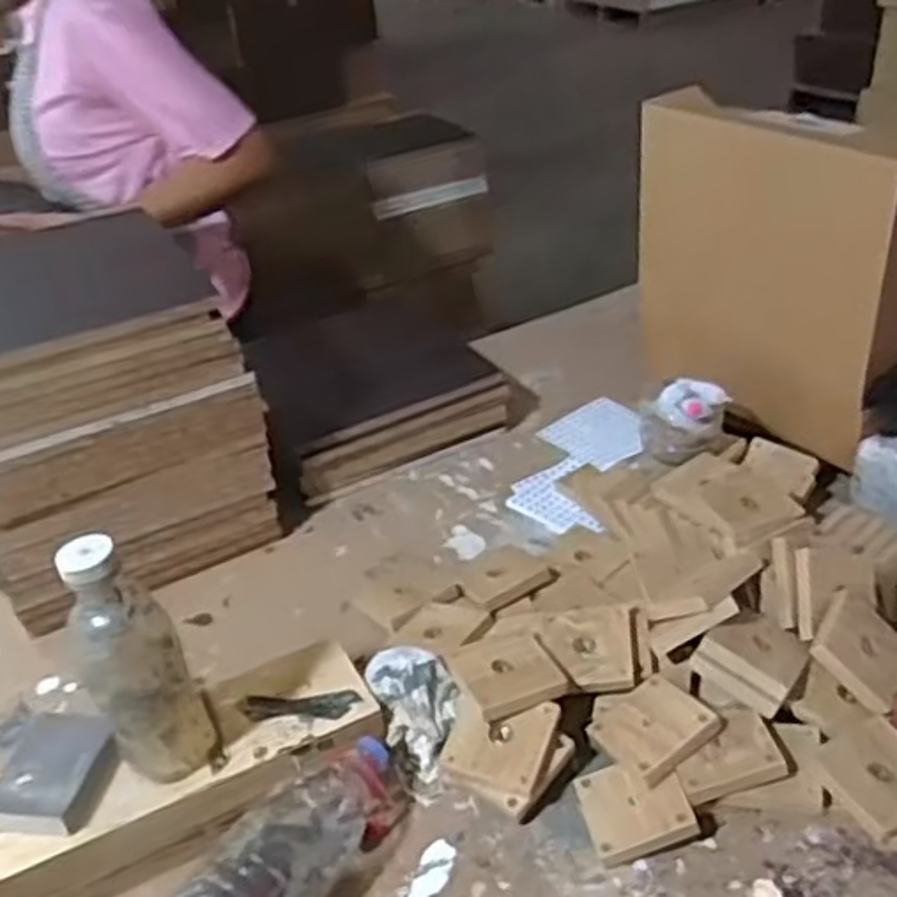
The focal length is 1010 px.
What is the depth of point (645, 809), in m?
0.81
